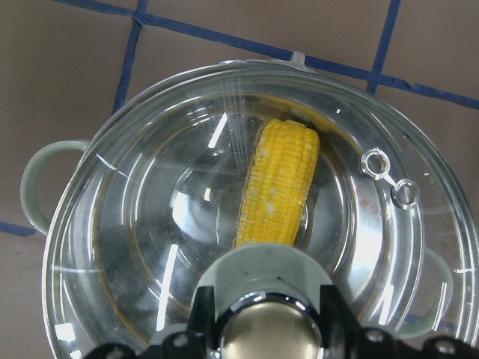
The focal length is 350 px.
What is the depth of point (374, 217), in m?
0.246
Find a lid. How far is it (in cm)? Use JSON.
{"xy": [150, 225], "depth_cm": 26.9}
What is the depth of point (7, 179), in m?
0.352
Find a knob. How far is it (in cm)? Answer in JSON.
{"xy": [262, 340], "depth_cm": 13.2}
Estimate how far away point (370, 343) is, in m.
0.107
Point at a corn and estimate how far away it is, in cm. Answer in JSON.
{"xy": [281, 180], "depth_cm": 25.9}
